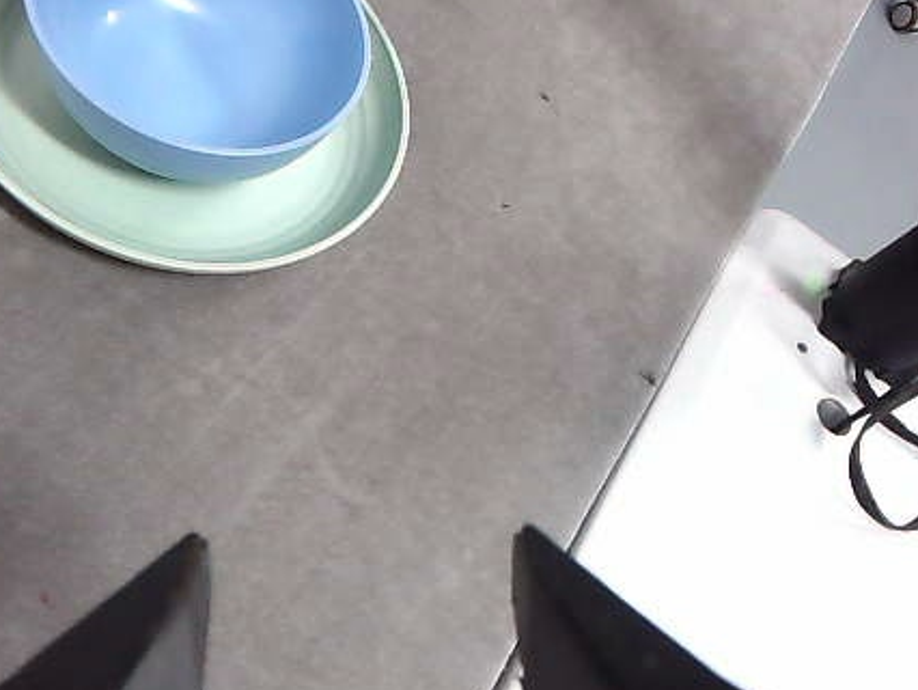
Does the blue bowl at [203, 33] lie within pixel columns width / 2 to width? no
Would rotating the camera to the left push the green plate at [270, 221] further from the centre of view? no
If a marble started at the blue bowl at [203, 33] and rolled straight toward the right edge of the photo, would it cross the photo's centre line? yes
